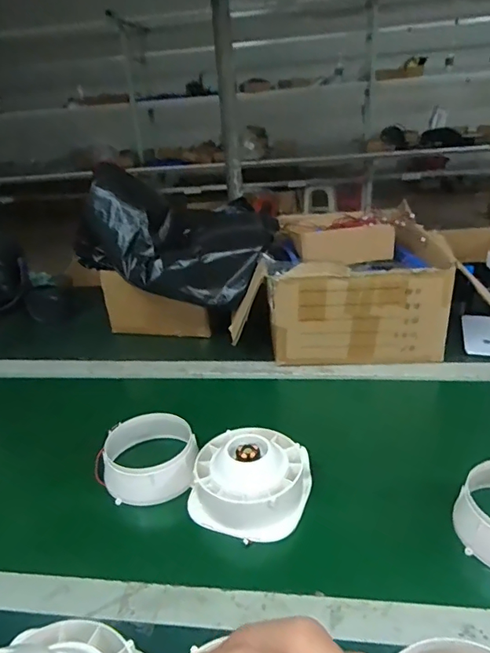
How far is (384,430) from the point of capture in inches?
30.36

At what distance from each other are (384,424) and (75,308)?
807 mm

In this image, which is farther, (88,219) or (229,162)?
(229,162)

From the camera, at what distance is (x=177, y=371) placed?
2.818 feet

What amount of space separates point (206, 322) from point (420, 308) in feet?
1.346

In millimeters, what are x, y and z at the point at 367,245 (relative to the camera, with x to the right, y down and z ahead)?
(233, -155, 915)

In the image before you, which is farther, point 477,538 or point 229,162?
point 229,162

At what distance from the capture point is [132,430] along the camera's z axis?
0.653 meters

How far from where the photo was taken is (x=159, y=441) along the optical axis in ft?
2.199

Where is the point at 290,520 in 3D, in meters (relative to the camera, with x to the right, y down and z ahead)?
(0.053, 0.224, 0.552)

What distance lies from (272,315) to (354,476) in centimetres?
28.9

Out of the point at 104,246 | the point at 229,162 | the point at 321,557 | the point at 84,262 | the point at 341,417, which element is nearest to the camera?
the point at 321,557

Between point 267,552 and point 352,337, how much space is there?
14.19 inches

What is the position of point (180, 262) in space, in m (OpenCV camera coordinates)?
(-0.111, -0.109, 0.819)

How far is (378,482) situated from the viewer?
73.6 centimetres

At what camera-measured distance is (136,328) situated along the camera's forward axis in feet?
3.297

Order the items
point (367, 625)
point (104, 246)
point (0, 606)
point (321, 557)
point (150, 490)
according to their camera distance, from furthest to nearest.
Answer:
1. point (104, 246)
2. point (321, 557)
3. point (150, 490)
4. point (0, 606)
5. point (367, 625)

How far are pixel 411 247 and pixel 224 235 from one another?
35.9 centimetres

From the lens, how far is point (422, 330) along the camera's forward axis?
79.1cm

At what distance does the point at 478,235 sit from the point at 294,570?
4.847ft

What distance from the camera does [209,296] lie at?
857mm

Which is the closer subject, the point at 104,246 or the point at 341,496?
the point at 341,496

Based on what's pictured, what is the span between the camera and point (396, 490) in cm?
72.9
